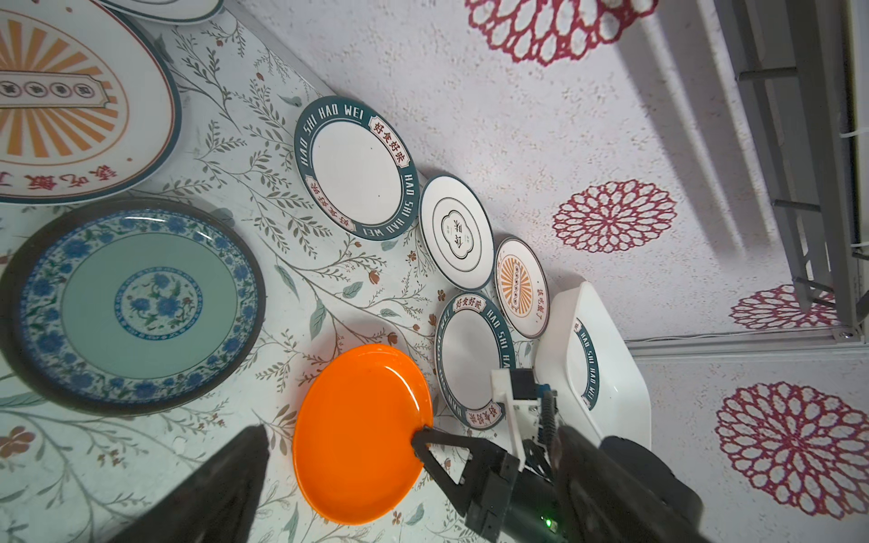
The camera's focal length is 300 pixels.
Sideways move to line up with the lettered plate at (357, 170), please. (Unit: mm)
=> left by 61
left or right to line up w/ the green-rimmed plate at (134, 289)?
=> left
How much reach is still needed along the approach axis to get level with the green-rimmed plate at (134, 289) in mm?
=> 142
